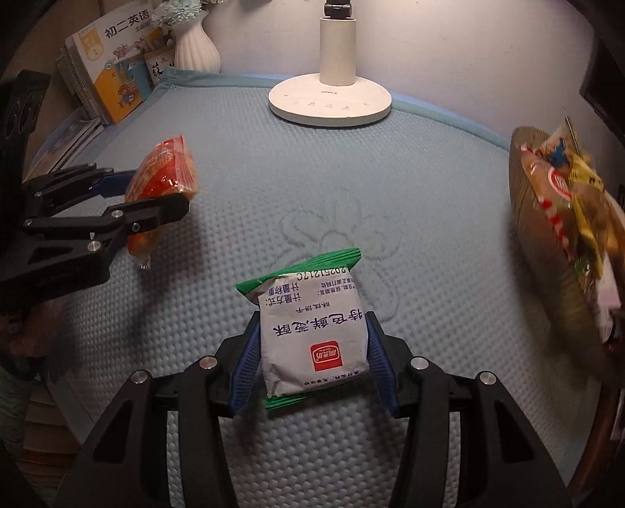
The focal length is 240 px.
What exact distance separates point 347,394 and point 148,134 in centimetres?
38.9

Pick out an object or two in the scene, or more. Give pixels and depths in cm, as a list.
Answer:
- white-and-green packet (313,332): 10.3 cm

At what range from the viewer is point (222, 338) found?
0.439 feet

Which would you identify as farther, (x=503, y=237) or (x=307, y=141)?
(x=307, y=141)

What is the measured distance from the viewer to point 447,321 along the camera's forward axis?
13.2 cm

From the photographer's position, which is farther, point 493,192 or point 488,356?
point 493,192

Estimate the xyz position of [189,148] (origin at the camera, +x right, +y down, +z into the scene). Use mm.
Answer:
(-139, -125, 227)

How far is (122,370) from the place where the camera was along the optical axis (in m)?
0.12

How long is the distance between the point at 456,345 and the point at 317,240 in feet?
0.38

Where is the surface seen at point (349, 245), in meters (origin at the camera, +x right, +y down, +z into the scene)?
(0.025, -0.009, 0.161)

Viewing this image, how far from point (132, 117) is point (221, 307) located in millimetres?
442

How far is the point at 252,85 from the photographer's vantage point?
0.995 ft

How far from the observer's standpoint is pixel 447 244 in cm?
15.8

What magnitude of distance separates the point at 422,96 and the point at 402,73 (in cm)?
4.9

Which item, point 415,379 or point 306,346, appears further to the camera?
point 306,346

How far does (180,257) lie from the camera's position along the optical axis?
0.16 m

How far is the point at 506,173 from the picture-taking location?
198mm

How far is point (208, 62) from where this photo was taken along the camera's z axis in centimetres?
30.7
